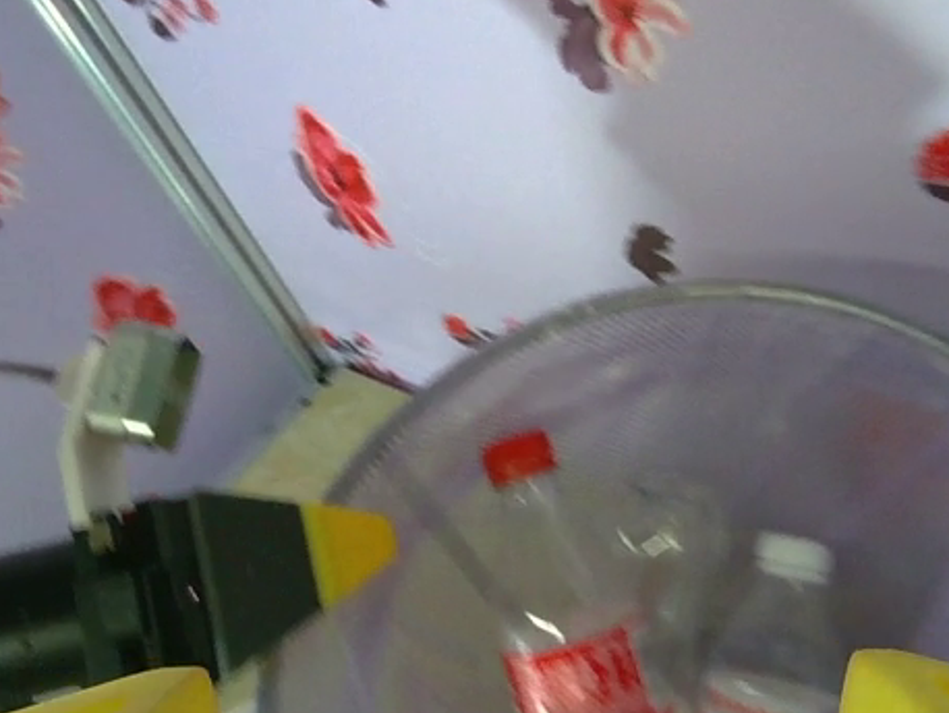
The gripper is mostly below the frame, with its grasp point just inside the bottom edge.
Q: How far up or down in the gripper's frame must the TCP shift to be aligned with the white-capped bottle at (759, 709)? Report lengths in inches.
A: Down by 8.2 in.
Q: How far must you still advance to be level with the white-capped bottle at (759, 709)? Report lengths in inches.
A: 7.6 in.
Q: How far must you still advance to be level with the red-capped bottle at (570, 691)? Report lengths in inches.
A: 6.3 in.
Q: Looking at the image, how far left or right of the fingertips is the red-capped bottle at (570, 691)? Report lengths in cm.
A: Right by 2.0 cm.
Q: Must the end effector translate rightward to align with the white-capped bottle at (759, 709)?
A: Yes.
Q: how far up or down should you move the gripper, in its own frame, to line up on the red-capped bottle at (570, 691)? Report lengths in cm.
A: Down by 16.4 cm.
